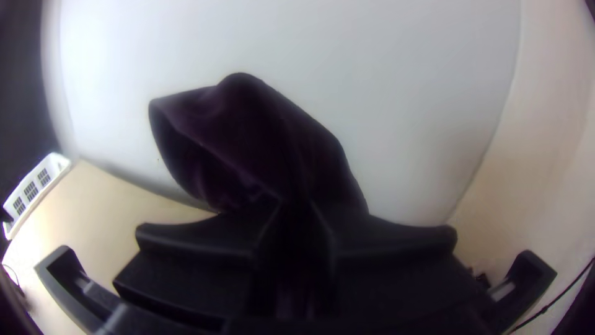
Q: What's the camera's distance to the spot at pixel (429, 138), in inches? No need to be exact.
A: 18 inches.
Q: What's the camera's distance to the spot at pixel (355, 150), in inches? No need to be exact.
A: 20 inches.
Q: What's the camera's distance to the spot at pixel (398, 80), in inches? No need to be exact.
A: 16 inches.
Q: What's the camera's distance to the spot at pixel (459, 39), in inches? No need to be exact.
A: 13 inches.
